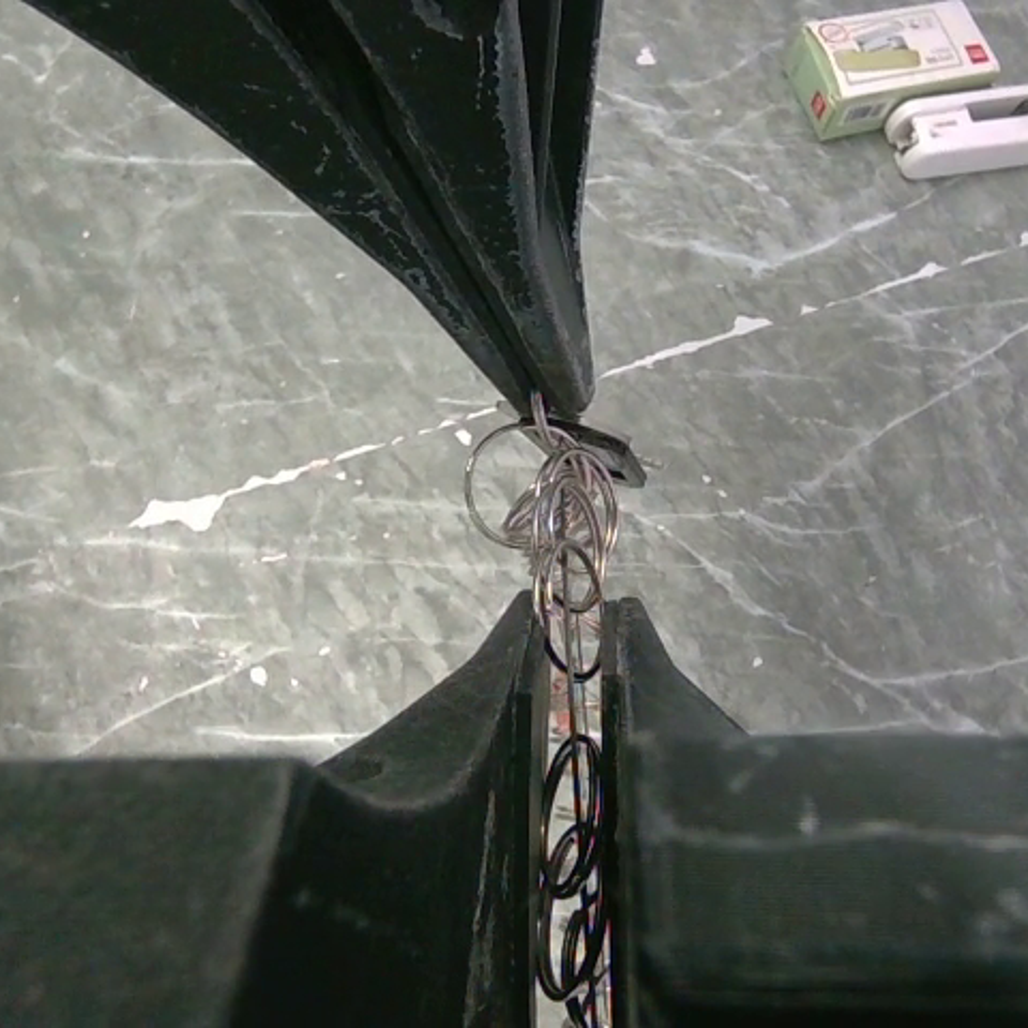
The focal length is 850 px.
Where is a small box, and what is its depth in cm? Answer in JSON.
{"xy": [853, 65], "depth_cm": 46.7}
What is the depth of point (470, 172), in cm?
9.8
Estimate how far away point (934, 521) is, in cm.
43.9
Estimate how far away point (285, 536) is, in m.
0.382
